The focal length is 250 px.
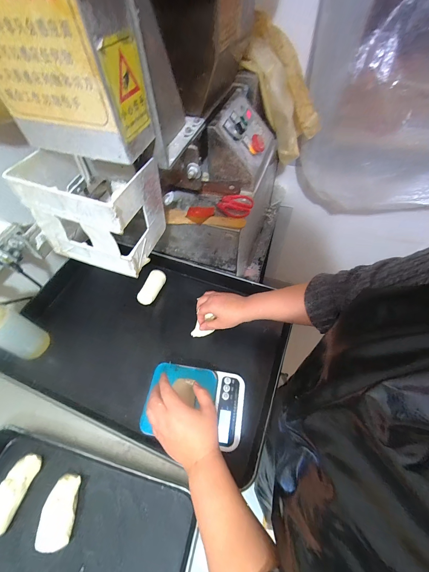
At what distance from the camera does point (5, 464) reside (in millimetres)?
454

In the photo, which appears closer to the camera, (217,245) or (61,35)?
(61,35)

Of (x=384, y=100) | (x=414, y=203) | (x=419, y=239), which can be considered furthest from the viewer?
(x=419, y=239)

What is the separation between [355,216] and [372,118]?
42.7cm

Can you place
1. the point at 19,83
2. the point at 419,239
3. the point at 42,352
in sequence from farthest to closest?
the point at 419,239 → the point at 42,352 → the point at 19,83

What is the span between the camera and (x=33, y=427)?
1.650 feet

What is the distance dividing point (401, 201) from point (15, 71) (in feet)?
3.130

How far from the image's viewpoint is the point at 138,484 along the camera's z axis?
427mm

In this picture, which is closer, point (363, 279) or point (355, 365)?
point (355, 365)

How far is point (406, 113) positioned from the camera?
67.5cm

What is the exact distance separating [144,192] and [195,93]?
24.8 centimetres

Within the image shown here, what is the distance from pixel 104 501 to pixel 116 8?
0.668 metres

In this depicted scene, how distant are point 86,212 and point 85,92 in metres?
0.129

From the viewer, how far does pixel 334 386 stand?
252 millimetres

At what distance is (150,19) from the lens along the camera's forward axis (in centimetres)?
32.1

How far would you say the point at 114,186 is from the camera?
1.441ft

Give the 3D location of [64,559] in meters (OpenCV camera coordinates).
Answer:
(-0.232, 0.421, 0.378)

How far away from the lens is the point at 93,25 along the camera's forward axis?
0.724 ft

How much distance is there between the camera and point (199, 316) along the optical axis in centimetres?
55.0

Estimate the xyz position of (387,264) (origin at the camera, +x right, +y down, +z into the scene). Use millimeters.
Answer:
(235, -30, 331)

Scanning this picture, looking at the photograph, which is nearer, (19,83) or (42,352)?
(19,83)

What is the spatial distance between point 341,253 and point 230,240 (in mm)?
952

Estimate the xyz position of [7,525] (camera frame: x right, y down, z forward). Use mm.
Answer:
(-334, 386, 396)
